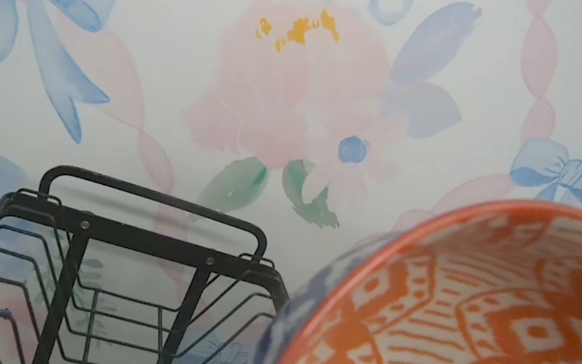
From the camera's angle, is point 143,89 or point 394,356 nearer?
point 394,356

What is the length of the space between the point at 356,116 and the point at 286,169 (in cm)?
8.1

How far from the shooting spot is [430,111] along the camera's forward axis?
48.9 cm

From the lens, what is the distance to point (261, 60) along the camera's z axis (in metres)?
0.43

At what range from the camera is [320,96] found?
1.490 ft

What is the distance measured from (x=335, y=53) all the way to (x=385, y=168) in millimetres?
124

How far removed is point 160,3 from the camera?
384mm

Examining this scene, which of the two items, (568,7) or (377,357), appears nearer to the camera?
(377,357)

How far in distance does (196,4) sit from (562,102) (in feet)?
1.22

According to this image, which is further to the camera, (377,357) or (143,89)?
(143,89)

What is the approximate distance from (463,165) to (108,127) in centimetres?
35.4

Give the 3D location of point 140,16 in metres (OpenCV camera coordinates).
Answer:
(-0.126, -0.128, 0.384)

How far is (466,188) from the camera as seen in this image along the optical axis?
535 millimetres

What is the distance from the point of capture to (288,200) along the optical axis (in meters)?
0.49

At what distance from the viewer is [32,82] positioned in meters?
0.38

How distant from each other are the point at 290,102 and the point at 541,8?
0.24 m

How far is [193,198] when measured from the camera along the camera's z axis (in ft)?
1.51

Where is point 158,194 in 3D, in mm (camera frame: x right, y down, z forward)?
(-95, 9, 327)

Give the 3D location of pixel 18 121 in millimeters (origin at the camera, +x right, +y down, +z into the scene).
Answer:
(-238, -49, 387)

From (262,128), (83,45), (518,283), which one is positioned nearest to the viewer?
(518,283)

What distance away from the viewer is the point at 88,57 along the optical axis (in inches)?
15.13

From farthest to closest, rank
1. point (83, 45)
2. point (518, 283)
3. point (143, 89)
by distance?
point (143, 89) > point (83, 45) > point (518, 283)

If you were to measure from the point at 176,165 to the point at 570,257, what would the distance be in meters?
0.37
